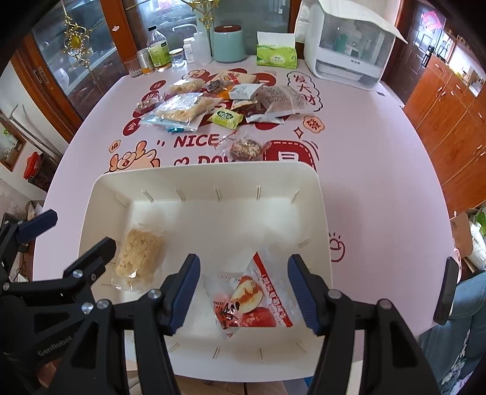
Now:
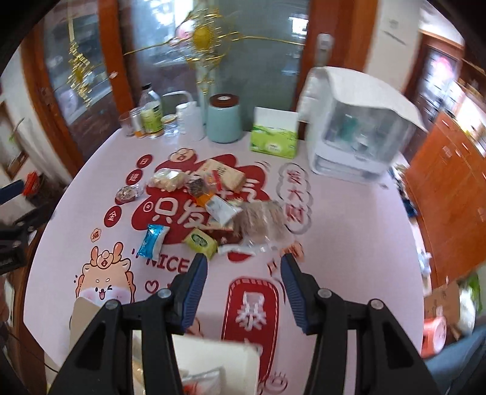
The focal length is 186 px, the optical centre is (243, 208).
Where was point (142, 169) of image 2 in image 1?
[156, 90]
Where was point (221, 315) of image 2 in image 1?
hidden
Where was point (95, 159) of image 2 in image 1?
[104, 100]
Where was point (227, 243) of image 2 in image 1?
[254, 114]
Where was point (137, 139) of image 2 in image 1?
[145, 75]
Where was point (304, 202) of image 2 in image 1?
[313, 93]
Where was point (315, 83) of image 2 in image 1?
[306, 10]
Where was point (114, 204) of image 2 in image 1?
[133, 117]
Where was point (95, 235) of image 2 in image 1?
[114, 146]
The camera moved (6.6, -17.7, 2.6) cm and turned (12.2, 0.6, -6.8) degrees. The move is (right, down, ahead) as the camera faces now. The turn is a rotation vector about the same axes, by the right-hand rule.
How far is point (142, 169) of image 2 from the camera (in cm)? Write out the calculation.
Match in image 1: (156, 90)
Lens distortion: too large to triangulate
Estimated depth ≈ 47.8 cm
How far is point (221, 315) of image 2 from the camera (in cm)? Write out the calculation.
Match in image 1: hidden, so can't triangulate
Estimated depth ≈ 28.6 cm
